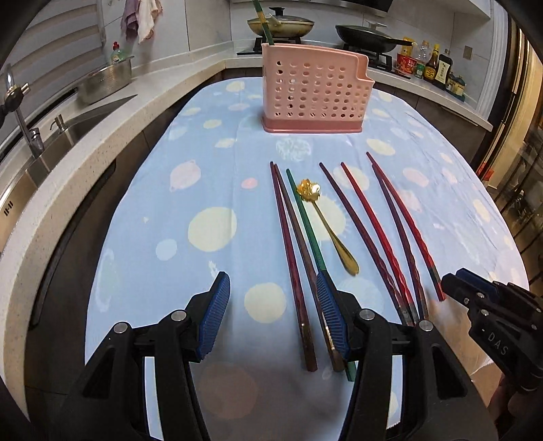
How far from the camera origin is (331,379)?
0.392 ft

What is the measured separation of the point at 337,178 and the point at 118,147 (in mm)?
347

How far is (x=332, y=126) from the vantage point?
325 mm

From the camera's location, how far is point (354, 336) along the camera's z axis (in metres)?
0.067

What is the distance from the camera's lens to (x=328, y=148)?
0.295m

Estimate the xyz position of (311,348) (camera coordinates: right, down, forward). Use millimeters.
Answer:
(30, 99, 137)

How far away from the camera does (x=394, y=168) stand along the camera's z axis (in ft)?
0.903

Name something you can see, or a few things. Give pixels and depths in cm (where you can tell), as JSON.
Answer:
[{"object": "steel bowl", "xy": [105, 79]}, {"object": "gold spoon", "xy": [327, 223], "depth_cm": 21.1}, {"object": "pink perforated utensil basket", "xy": [313, 91], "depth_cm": 27.1}, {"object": "green chopstick", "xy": [305, 223], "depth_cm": 20.7}, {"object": "sink", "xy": [40, 159]}]

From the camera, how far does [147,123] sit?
323 mm

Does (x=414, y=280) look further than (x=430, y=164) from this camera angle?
No

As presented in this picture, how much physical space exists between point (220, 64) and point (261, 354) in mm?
822

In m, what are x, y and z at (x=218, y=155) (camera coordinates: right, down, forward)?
(-0.075, -0.091, 0.278)

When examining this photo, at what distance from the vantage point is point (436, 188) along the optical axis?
25.4 centimetres

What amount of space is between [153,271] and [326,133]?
31.9 cm

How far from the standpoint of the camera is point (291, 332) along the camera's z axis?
5.72 inches

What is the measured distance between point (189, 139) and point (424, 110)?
3.023ft

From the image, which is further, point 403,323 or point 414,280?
point 414,280
